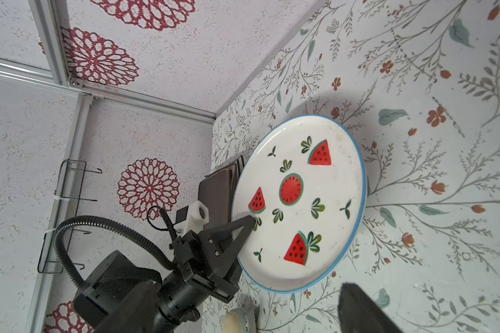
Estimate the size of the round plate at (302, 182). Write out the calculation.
True size ≈ 20.2 cm
Edges: (267, 289), (329, 118)
Size in the image = √((329 - 267)² + (289 - 118)²) = 182 px
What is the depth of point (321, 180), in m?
0.30
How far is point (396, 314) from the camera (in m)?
0.24
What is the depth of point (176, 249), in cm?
32.9
